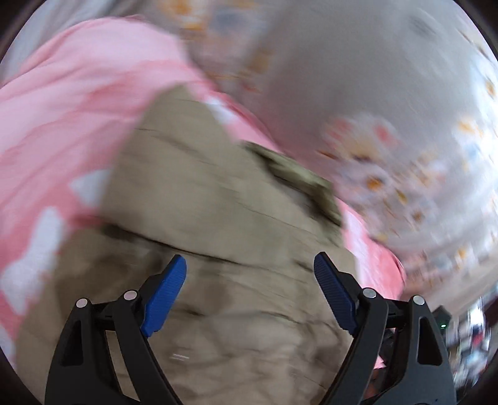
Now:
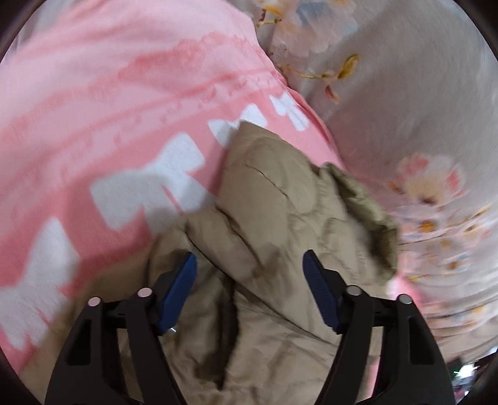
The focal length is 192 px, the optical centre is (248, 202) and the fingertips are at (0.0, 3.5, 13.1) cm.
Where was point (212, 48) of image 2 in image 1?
[147, 74]
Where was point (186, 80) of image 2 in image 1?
[130, 102]
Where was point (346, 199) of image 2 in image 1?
[275, 171]
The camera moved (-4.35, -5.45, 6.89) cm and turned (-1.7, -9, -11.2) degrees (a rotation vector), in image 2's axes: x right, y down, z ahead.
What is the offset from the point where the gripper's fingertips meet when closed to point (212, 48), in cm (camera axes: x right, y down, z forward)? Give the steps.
In image 1: (147, 74)
Lens distortion: too large to triangulate
Estimated depth ≈ 20.1 cm
Right of the camera ≈ -5.2 cm
Down from the camera ≈ -21.6 cm
Offset = (right, down, depth) − fingertips = (-5.2, -21.6, 20.1) − (0.0, 3.5, 13.1) = (-5.2, -25.1, 7.0) cm
Between the fingers? no
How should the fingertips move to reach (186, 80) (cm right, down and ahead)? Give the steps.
In image 1: (130, 102)
Lens distortion: too large to triangulate
Estimated depth ≈ 20.2 cm
Right of the camera ≈ -8.1 cm
Down from the camera ≈ -15.7 cm
Offset = (right, down, depth) − fingertips = (-8.1, -15.7, 20.2) − (0.0, 3.5, 13.1) = (-8.1, -19.2, 7.1) cm
Between the fingers? no
